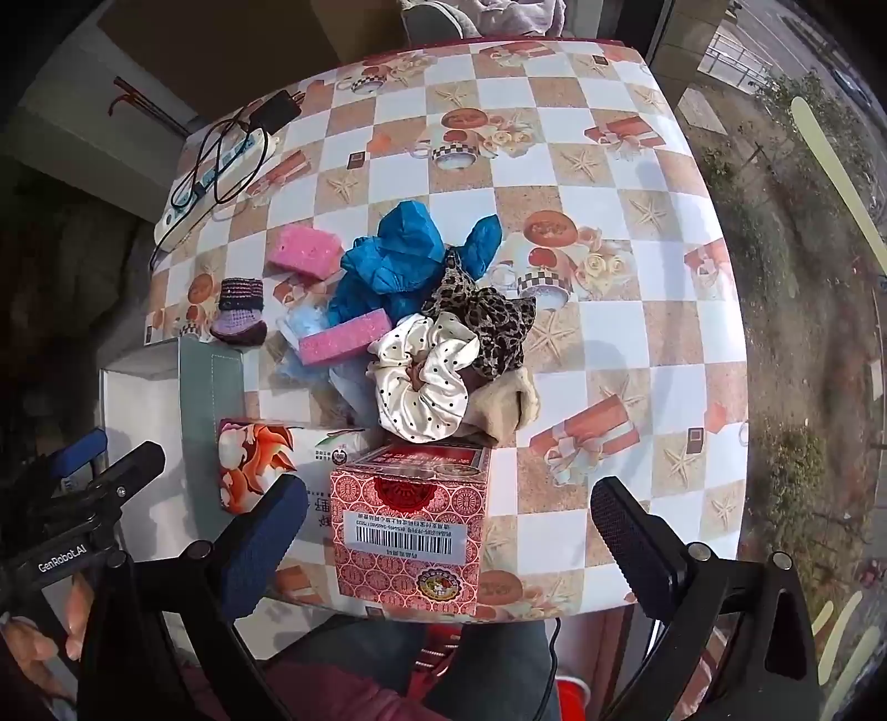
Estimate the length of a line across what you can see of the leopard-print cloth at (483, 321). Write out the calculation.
True span: about 7.4 cm
Opposite edges: (434, 291), (522, 345)
Span in the image = sqrt((522 - 434)^2 + (345 - 291)^2) = 103 px
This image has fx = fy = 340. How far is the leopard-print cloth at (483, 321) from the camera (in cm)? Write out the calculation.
Depth = focal length * true span / span in the image = 340 * 7.4 / 103 = 24.4 cm
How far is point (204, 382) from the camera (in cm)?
27.2
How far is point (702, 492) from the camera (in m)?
0.26
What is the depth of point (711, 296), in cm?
27.0
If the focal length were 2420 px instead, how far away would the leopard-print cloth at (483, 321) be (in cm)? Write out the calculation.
Depth = focal length * true span / span in the image = 2420 * 7.4 / 103 = 173.9 cm
